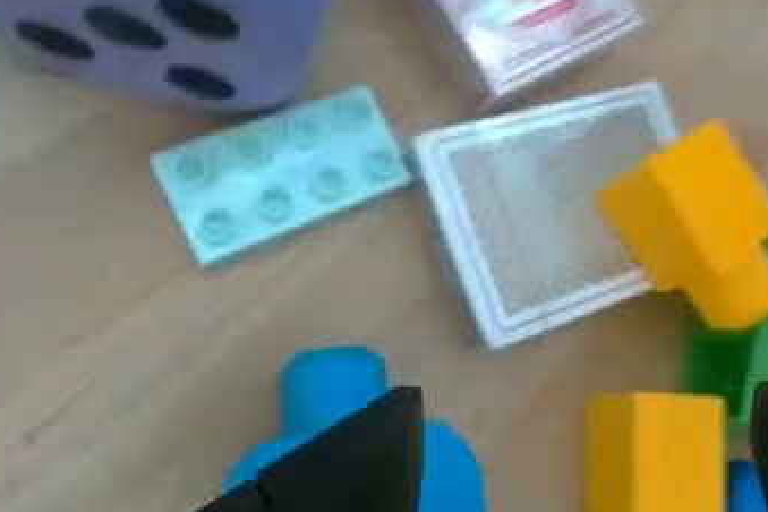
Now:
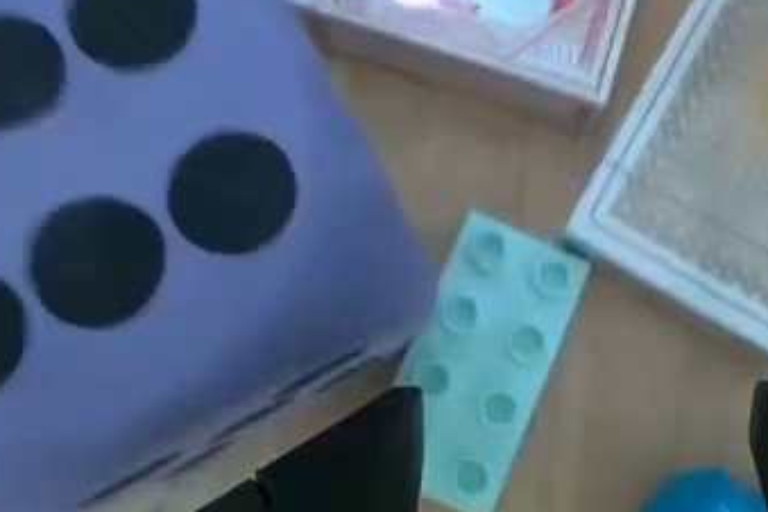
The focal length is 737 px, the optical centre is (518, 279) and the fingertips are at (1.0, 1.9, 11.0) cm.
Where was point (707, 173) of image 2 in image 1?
[526, 184]
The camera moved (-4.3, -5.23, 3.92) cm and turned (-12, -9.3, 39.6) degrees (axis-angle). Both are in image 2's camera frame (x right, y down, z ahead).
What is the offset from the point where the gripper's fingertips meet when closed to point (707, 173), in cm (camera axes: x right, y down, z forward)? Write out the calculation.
Match in image 1: (526, 184)
Lens distortion: small
Corrected for the turn = (526, 184) rotated by (12, 9.3, -39.6) degrees = (521, 8)
Disparity in x = 521 - 707 = -186 px
Pixels from centre = 521 - 518 = 3 px
Depth = (focal length * move right - pixels from centre * move ahead) / disparity = (737 * (-4.3) - 3 * 3.92) / (-186) = (-3169.1 - 11.76) / (-186) = -3180.86 / (-186) = 17.1 cm
Right of the camera = (x - centre x) * depth / focal length = (707 - 518) * 17.1 / 737 = 4.4 cm
Down from the camera = (y - centre y) * depth / focal length = (173 - 279) * 17.1 / 737 = -2.5 cm
Offset = (right, down, depth) - fingertips = (4.4, -2.5, 17.1) - (1.0, 1.9, 11.0) = (3.4, -4.4, 6.1) cm
Is that point where the fingertips would close? no
